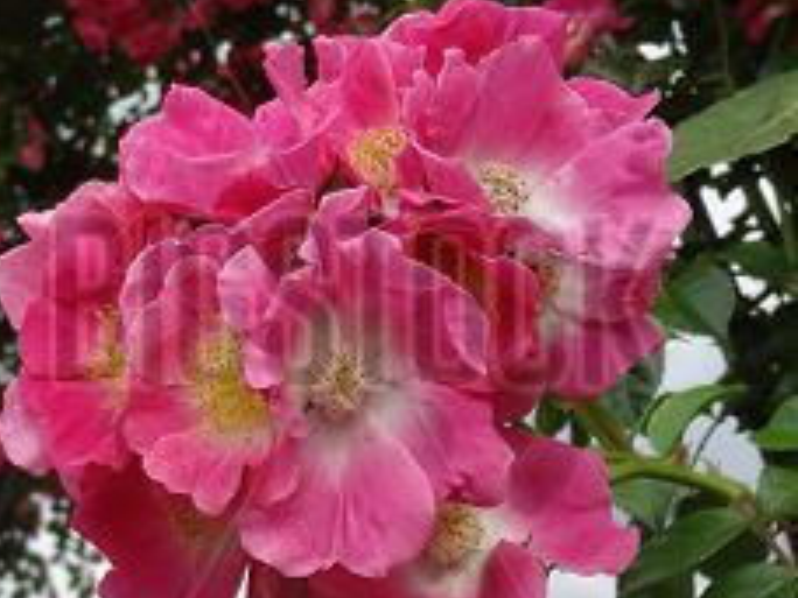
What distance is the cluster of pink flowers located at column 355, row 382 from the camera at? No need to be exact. 59 centimetres
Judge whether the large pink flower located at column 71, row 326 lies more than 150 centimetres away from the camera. no
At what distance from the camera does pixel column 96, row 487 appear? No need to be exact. 62 centimetres
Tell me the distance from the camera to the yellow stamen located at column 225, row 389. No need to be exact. 60 centimetres
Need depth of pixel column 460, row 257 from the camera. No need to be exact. 59 centimetres
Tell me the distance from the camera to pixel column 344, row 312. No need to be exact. 58 centimetres
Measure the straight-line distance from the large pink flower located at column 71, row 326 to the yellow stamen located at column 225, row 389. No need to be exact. 4 centimetres
